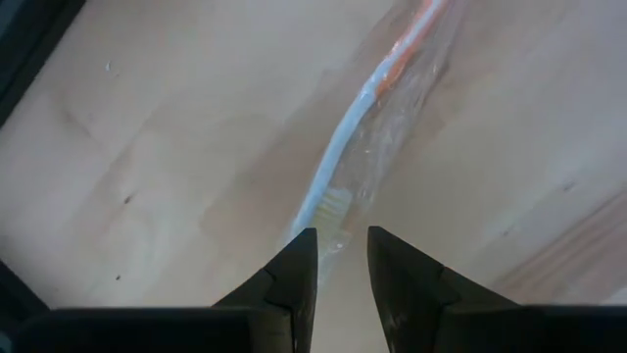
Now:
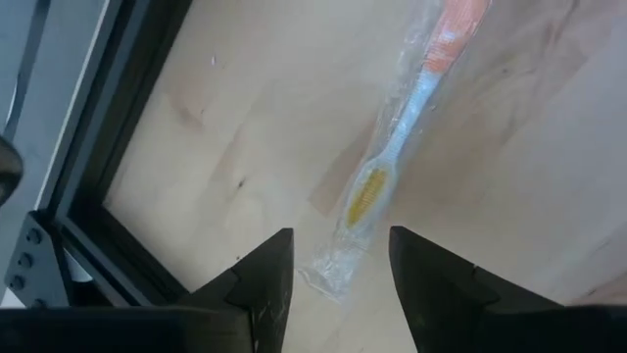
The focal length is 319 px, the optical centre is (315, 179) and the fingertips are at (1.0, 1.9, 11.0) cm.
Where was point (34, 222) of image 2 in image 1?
out of view
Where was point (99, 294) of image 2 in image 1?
out of view
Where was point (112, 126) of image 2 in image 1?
out of view
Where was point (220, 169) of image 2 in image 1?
[106, 181]
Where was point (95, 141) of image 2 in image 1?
out of view
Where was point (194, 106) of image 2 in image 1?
[81, 112]
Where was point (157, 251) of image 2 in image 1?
[19, 268]
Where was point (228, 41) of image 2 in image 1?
[126, 50]
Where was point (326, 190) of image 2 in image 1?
[218, 213]
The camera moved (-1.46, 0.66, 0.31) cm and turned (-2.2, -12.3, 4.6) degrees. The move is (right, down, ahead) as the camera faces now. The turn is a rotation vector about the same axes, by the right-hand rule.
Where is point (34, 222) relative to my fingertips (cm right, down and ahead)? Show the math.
In image 1: out of view, so can't triangulate
Depth ≈ 16.8 cm
Right of the camera ≈ -15.0 cm
Down from the camera ≈ 2.3 cm
Offset = (right, down, depth) − fingertips = (-15.0, 2.3, 16.8) − (1.0, 1.9, 11.0) = (-16.0, 0.4, 5.8) cm
Between the fingers? no
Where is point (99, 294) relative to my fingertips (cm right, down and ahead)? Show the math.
In image 1: out of view, so can't triangulate
Depth ≈ 17.0 cm
Right of the camera ≈ -11.7 cm
Down from the camera ≈ 6.2 cm
Offset = (right, down, depth) − fingertips = (-11.7, 6.2, 17.0) − (1.0, 1.9, 11.0) = (-12.7, 4.3, 6.0) cm
Between the fingers? no
